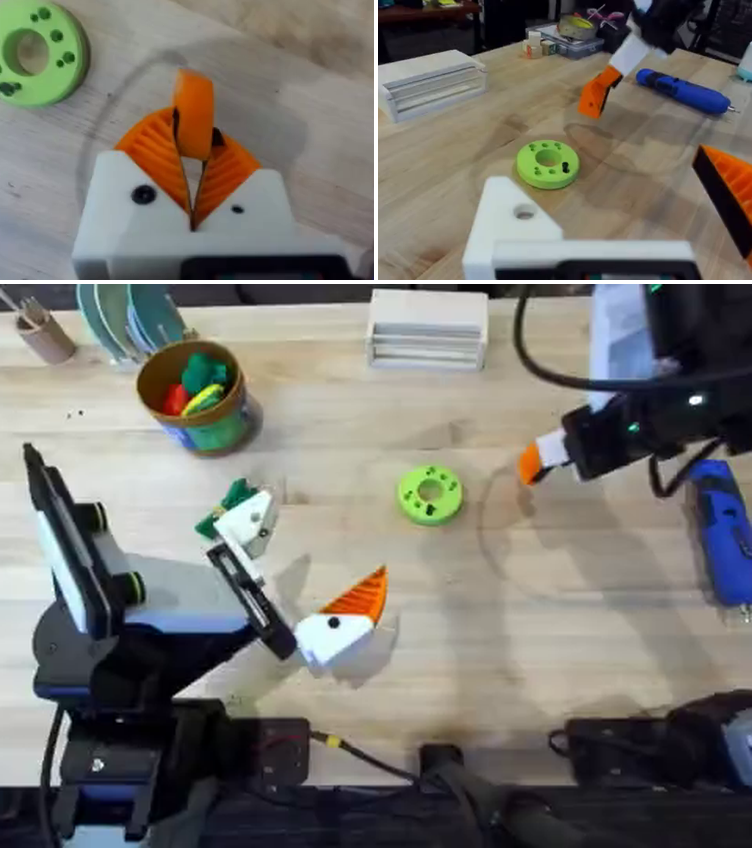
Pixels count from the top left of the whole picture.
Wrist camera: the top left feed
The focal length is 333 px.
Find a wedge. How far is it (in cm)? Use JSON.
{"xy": [192, 109], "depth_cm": 18.9}
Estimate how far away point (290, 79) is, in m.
0.29
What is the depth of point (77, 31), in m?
0.27
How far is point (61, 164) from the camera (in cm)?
29.9
